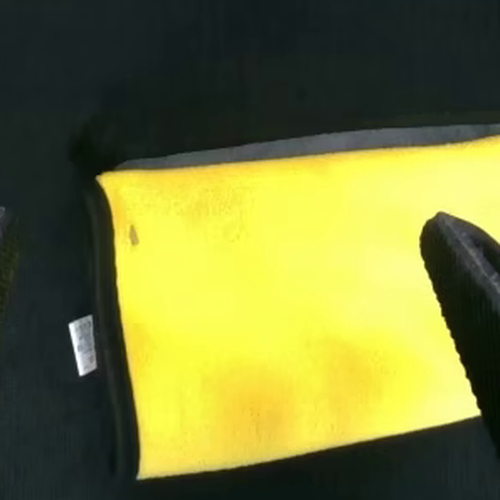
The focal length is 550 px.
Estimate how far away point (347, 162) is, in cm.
26.3
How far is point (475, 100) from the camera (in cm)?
30.6
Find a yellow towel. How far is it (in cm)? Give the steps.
Position in the image: (293, 361)
Opposite edges: (393, 149), (431, 424)
Apparent size = √((431 - 393)² + (424 - 149)²) = 278 px
Real size ≈ 13.3 cm
Distance from the camera = focal length × real size / apparent size = 550 × 13.3 / 278 = 26.3 cm
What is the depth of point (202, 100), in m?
0.281
